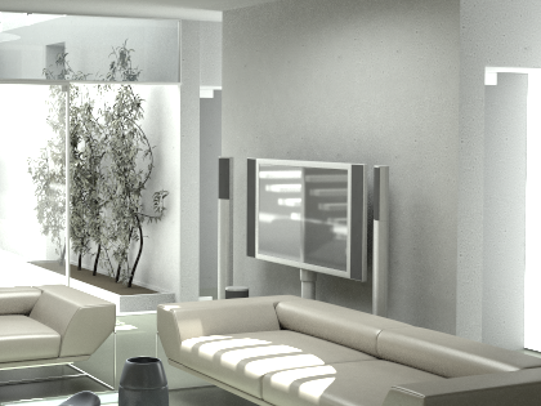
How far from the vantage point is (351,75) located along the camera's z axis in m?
8.08

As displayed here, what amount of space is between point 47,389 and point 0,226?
2.66 meters

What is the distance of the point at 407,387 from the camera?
509 cm

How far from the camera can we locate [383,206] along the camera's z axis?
7247 millimetres

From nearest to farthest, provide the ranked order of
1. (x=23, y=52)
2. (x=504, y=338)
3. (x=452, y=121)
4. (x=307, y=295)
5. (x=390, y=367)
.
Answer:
(x=390, y=367) < (x=452, y=121) < (x=504, y=338) < (x=307, y=295) < (x=23, y=52)

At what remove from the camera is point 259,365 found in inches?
247

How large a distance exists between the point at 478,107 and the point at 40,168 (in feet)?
13.9

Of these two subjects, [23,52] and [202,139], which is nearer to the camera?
[23,52]

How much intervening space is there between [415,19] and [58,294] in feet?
9.79

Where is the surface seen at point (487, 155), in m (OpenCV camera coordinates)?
(1.39, -0.31, 7.43)

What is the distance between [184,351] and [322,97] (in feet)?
7.88

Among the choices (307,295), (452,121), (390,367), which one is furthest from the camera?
(307,295)

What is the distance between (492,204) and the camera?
24.5 ft

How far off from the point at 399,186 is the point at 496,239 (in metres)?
0.70

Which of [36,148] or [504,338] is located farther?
[36,148]

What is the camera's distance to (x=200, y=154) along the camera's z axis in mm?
10860

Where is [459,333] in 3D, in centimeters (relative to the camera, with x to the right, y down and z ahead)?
(116, 80, 718)

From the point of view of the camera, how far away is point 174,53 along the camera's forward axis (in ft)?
34.3

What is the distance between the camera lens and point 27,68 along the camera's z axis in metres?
9.76

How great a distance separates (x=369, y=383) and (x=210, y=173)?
5.36 meters

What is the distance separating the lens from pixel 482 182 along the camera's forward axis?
23.6 feet

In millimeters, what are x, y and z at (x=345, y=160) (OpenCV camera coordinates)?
(532, -304, 8165)

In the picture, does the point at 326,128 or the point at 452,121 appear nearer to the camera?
the point at 452,121
